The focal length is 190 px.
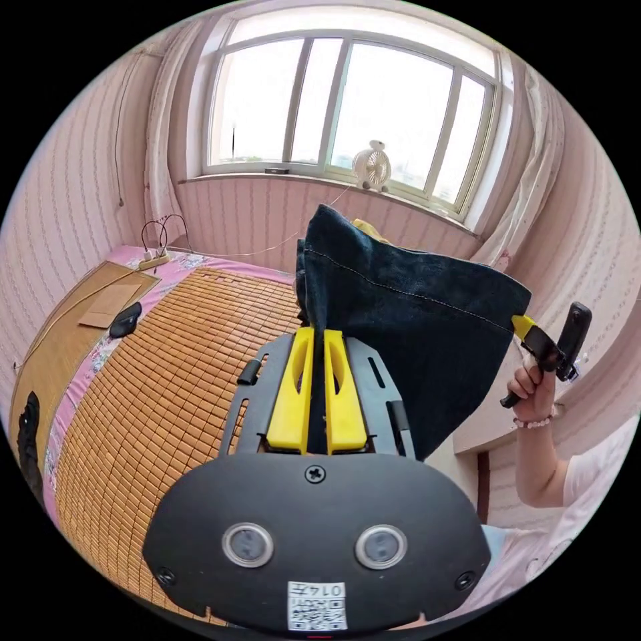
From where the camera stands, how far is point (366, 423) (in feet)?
0.28

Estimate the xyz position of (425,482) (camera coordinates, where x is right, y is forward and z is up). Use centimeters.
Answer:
(4.1, 5.2, -6.1)

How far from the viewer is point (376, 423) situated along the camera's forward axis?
0.09 m

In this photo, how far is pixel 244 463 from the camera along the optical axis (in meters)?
0.06

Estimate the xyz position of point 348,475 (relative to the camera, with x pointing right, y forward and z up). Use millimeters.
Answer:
(10, 58, -56)

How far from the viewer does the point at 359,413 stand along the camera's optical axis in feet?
0.30

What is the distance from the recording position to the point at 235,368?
0.51 meters

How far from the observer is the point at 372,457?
0.209 feet

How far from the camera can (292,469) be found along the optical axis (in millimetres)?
60

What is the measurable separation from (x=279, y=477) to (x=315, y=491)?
0.57 inches

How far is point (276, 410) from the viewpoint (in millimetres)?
90

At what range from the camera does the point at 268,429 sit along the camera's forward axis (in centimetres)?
8.1

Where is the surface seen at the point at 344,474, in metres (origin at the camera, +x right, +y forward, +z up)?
(0.008, 0.058, -0.056)

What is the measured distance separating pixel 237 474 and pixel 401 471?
6.4cm
